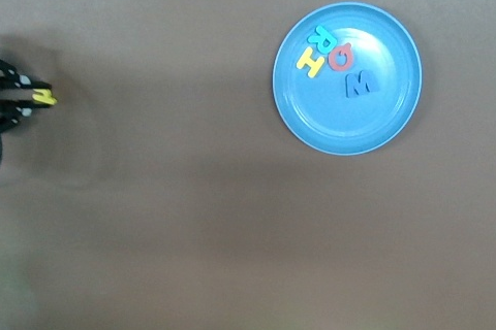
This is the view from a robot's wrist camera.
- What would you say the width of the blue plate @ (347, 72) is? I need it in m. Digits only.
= 0.196
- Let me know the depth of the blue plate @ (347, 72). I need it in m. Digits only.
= 0.542
